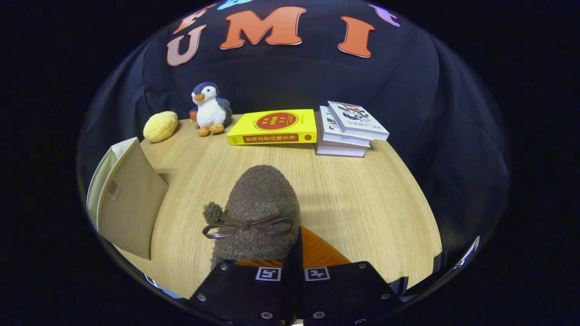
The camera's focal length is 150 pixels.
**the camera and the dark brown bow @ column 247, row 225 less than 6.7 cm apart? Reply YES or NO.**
NO.

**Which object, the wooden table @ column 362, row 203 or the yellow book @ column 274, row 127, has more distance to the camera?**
Between the wooden table @ column 362, row 203 and the yellow book @ column 274, row 127, the greater distance from the camera belongs to the yellow book.

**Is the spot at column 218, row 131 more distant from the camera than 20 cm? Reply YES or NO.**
YES.

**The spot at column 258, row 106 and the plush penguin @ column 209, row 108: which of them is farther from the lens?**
Comparing how far the spot at column 258, row 106 and the plush penguin @ column 209, row 108 are from the camera, the farther is the spot at column 258, row 106.

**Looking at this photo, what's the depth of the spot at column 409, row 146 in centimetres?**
Relative to the camera, the spot at column 409, row 146 sits at a depth of 71.2 cm.

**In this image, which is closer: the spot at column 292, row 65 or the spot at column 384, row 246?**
Between the spot at column 384, row 246 and the spot at column 292, row 65, the nearer to the camera turns out to be the spot at column 384, row 246.

